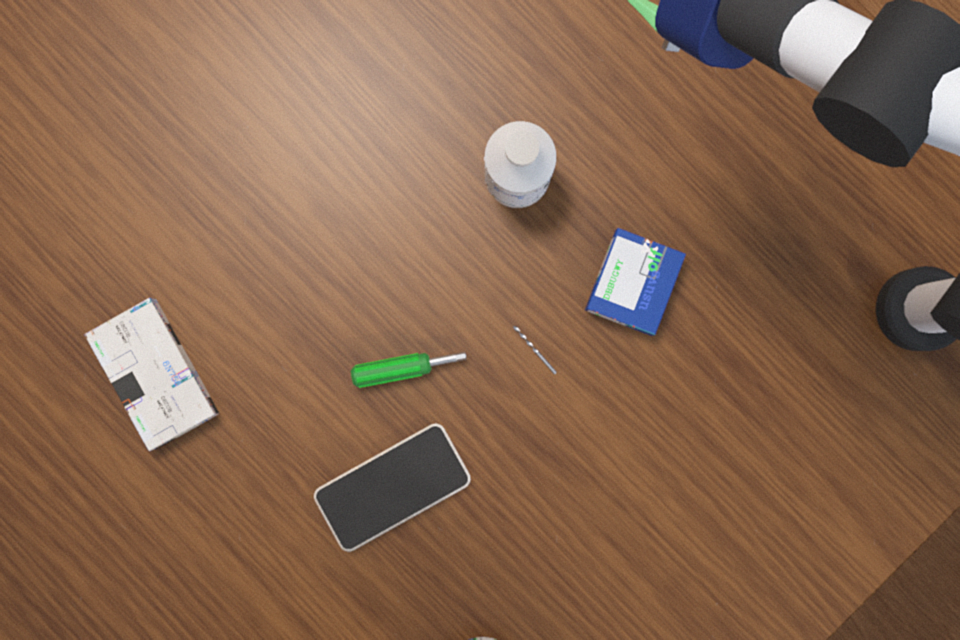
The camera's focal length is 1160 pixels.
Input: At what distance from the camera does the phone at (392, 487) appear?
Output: Roughly 1141mm from the viewpoint.
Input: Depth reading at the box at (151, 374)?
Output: Looks like 1129mm.
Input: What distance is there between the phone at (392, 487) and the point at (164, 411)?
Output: 234mm or so.
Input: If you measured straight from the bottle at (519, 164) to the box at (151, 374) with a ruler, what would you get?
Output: Looks like 418mm.
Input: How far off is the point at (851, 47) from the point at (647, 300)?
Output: 505mm or so.
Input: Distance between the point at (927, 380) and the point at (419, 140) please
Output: Straight line: 560mm.
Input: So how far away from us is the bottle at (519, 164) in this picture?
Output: 1016mm from the camera.
